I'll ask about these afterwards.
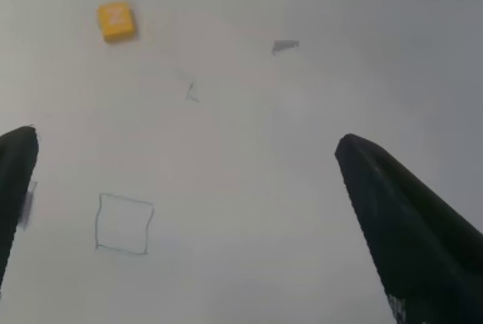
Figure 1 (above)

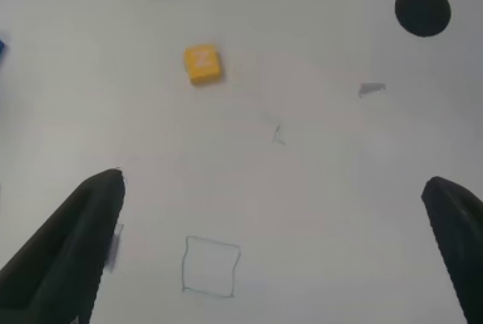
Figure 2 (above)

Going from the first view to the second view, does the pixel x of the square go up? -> Yes.
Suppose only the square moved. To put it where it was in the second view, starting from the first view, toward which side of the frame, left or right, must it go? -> Right.
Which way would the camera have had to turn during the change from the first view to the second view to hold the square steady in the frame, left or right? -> Right.
